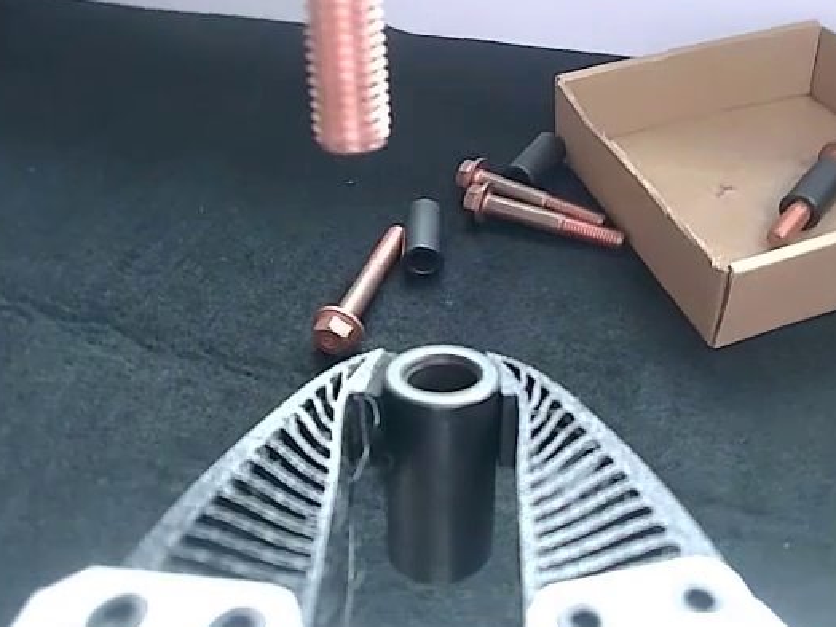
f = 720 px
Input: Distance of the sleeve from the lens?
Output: 0.120 m
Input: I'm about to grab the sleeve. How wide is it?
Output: 0.019 m
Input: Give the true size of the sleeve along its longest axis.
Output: 0.042 m
